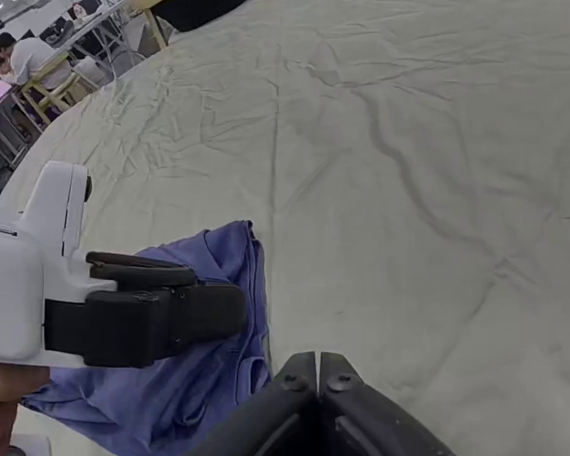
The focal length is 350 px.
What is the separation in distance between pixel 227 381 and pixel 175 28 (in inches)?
56.51

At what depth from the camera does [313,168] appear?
32.6cm

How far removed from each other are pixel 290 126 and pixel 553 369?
0.34 meters

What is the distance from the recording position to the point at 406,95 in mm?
335

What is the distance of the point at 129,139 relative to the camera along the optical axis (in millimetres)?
587

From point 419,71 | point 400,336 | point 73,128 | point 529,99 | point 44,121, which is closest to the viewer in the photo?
point 400,336

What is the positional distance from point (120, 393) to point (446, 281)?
9.36 inches

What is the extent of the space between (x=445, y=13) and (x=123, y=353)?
0.57 meters

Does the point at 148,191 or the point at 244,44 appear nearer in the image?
the point at 148,191

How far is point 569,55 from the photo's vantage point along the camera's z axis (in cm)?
26.5

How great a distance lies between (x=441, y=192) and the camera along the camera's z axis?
247 mm

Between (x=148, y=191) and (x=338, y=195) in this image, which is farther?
(x=148, y=191)

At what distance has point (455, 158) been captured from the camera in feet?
0.85

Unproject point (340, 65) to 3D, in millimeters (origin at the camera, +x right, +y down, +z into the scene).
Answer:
(72, -220, 432)

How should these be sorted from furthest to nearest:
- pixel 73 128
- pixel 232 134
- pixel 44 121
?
pixel 44 121, pixel 73 128, pixel 232 134

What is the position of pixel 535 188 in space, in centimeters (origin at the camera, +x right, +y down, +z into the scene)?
(18.4, -2.7, 20.9)

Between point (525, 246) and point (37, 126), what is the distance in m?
4.11

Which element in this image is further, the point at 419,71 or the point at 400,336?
the point at 419,71

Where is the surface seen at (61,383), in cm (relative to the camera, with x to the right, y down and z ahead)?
(-20.2, 14.0, 25.2)

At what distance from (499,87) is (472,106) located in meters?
0.04

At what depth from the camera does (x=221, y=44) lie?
722 mm

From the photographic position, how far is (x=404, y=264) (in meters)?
0.23

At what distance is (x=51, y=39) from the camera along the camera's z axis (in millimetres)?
1394
